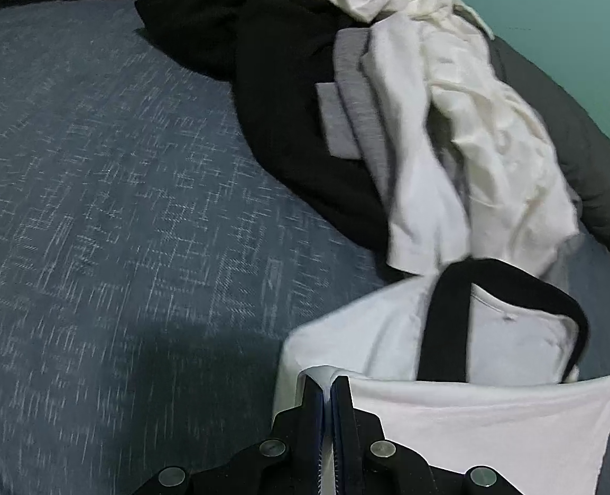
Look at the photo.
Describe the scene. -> A black gripper is at the bottom of the view, at a white garment with black trim. Behind it, black, grey and white clothes lie in a pile on a dark blue-grey surface with a pale streaky pattern. A green wall shows in the top right corner.
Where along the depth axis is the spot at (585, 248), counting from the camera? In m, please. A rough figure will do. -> Roughly 0.57m.
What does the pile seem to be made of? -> It seems to be made of soft fabric.
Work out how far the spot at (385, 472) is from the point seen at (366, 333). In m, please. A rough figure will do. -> Roughly 0.14m.
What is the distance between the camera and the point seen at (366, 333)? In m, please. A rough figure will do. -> Roughly 0.20m.
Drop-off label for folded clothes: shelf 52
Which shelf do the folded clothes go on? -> They go on shelf 52.
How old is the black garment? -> Can't tell from the photo.
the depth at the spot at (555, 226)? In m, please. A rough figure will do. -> Roughly 0.21m.
